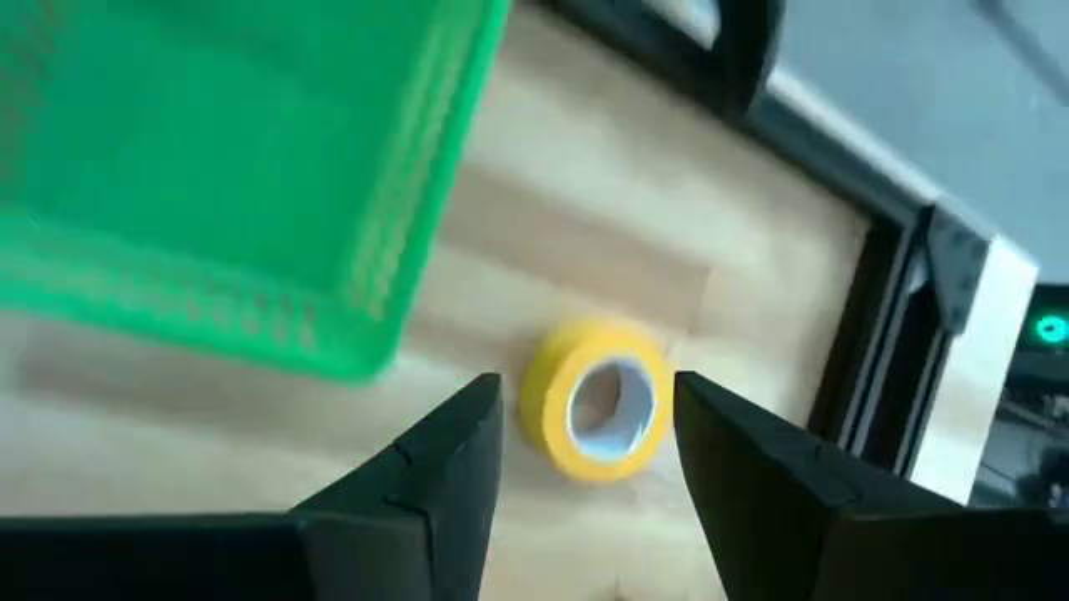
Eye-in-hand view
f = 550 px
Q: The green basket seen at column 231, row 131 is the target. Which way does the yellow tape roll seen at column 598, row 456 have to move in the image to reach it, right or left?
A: left
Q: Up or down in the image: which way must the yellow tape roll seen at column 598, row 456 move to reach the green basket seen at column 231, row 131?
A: up
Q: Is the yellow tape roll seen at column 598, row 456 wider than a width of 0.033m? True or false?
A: true
